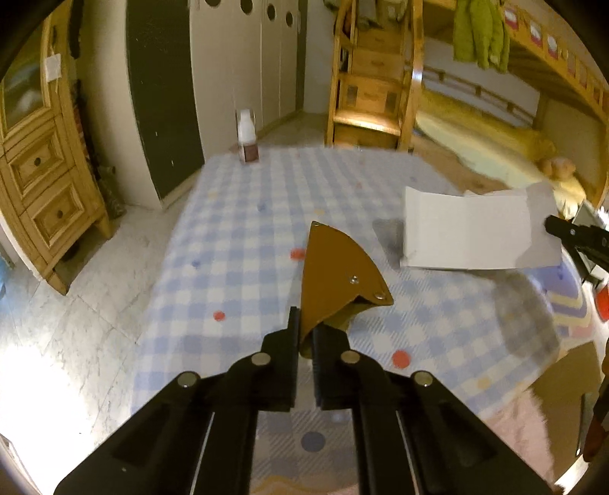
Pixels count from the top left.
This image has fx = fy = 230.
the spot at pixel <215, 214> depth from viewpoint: 26.9 cm
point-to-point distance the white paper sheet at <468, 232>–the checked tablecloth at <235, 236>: 25.1 cm
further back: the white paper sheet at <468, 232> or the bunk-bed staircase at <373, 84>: the bunk-bed staircase
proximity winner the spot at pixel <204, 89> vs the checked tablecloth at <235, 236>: the checked tablecloth at <235, 236>
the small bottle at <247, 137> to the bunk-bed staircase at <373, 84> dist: 143.5 cm
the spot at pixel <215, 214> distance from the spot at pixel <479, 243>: 30.7 cm
